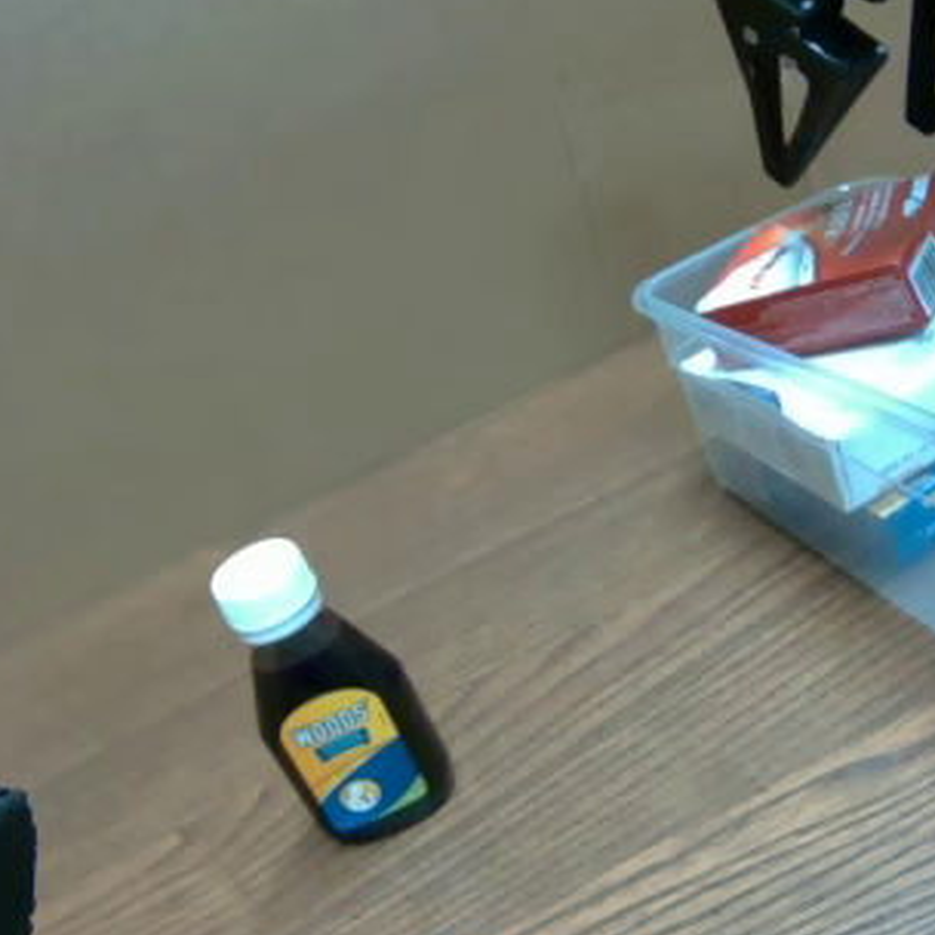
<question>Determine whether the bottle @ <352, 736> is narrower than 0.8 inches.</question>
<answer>no</answer>
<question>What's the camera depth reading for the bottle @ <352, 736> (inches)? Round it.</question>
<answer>13</answer>
